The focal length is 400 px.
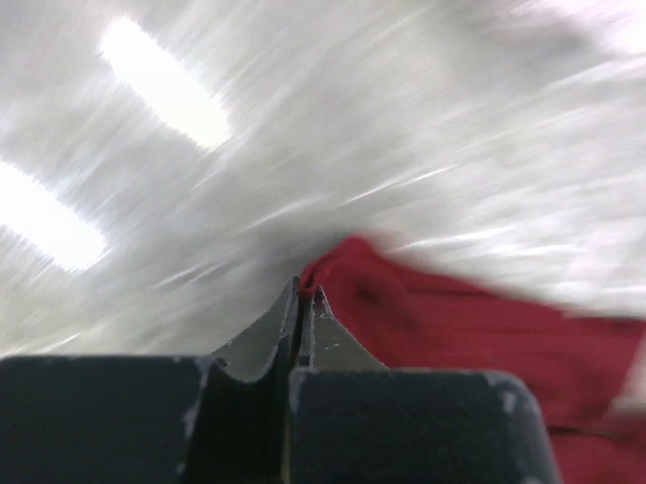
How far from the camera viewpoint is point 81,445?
0.097ft

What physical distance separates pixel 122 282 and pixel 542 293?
29.3cm

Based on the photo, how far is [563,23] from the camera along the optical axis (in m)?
0.250

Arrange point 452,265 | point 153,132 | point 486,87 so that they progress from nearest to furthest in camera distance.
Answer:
point 153,132 → point 486,87 → point 452,265

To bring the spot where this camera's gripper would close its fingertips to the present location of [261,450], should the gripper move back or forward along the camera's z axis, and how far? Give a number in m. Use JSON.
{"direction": "back", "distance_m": 0.087}

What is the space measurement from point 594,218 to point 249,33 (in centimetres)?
28.4

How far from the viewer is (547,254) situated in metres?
0.296

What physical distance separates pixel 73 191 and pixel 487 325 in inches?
10.39

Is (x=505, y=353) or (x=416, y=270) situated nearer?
(x=416, y=270)

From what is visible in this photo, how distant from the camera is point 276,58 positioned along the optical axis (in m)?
0.197

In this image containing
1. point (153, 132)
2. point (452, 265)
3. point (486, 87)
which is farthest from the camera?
point (452, 265)

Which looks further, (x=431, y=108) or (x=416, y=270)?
(x=416, y=270)

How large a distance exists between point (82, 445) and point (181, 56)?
0.626 feet

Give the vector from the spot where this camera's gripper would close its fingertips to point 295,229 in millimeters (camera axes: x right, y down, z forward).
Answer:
(-9, -26, 74)

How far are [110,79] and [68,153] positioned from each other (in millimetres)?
39

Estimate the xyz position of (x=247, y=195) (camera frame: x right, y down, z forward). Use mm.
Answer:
(-39, -26, 209)

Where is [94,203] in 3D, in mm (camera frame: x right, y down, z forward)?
(-108, -20, 186)

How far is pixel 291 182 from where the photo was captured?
0.215 metres

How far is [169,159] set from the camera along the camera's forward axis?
0.192m

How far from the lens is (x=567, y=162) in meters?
0.281

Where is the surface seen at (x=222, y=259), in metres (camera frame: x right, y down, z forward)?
(-0.053, 0.008, 0.213)

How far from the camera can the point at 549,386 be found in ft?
0.978

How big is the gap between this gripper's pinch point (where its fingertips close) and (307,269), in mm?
72

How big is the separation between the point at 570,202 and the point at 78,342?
0.333m

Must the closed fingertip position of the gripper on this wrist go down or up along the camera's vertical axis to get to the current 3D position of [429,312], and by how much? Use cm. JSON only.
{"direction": "down", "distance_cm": 2.7}

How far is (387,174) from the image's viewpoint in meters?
0.234

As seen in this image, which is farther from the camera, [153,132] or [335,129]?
[335,129]
